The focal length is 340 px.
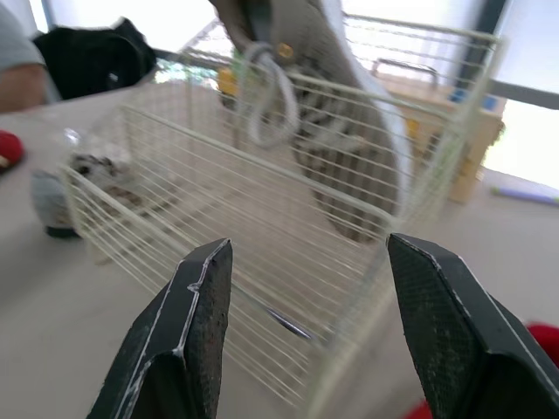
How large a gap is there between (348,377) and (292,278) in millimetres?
108

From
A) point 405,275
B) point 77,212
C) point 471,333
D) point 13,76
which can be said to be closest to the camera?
point 471,333

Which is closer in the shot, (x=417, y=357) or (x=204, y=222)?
(x=417, y=357)

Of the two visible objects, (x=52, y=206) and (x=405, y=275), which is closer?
(x=405, y=275)

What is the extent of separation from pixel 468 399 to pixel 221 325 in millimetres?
54

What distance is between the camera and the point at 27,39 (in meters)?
0.804

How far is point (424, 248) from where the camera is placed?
8.3 cm

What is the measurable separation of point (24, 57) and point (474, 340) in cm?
103.6

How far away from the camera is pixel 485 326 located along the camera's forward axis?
6.0cm

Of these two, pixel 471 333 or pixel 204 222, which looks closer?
pixel 471 333

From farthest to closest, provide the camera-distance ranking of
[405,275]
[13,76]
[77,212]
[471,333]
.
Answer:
[13,76] > [77,212] > [405,275] > [471,333]

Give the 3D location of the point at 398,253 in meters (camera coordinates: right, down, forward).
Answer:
(0.033, 0.012, 0.095)

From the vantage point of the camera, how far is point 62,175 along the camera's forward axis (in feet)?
1.033

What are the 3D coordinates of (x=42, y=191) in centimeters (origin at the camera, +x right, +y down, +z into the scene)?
(-23.9, -1.8, 34.5)

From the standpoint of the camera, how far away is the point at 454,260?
0.248ft

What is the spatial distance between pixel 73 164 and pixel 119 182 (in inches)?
1.81

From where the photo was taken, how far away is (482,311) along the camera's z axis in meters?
0.063

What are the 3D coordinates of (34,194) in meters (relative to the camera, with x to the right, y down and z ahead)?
(-0.249, -0.015, 0.348)

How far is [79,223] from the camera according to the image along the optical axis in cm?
33.2

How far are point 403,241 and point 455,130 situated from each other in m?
0.135

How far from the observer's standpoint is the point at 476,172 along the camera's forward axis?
1.518 feet

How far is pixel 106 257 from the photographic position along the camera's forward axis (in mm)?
343
